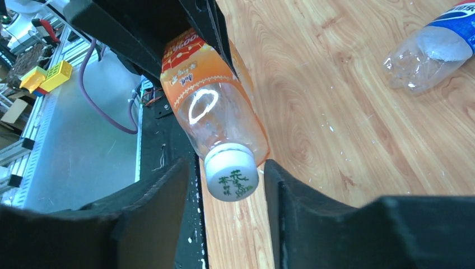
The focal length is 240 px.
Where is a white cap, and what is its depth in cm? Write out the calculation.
Position in the image: (231, 174)
Opposite edges: (225, 143), (237, 200)
Size in the image = sqrt((237 - 225)^2 + (200 - 143)^2) = 58 px
Physical size: about 3.3 cm
Depth = focal length * physical size / size in the image = 240 * 3.3 / 58 = 13.7 cm
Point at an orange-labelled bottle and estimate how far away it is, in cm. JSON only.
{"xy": [208, 94], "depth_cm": 15.3}
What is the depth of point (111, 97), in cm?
60.8
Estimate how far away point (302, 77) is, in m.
0.39
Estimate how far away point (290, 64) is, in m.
0.41
